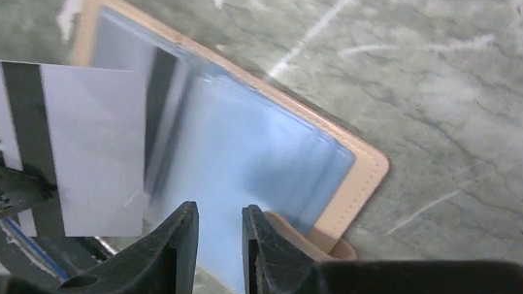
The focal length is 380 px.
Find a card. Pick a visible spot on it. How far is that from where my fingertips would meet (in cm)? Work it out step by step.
Where the fingertips would meet: at (226, 206), depth ≈ 14.9 cm
Card: at (70, 122), depth ≈ 14.5 cm
Forward = object depth - fingertip depth = 14.5 - 14.9 = -0.4 cm
Right of the fingertips ≈ -5.9 cm
Down from the fingertips ≈ -3.2 cm
Total distance = √(forward² + right² + down²) = √((-0.4)² + (-5.9)² + (-3.2)²) = 6.7 cm
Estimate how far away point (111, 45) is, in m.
0.188
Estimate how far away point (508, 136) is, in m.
0.118
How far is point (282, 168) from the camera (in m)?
0.156
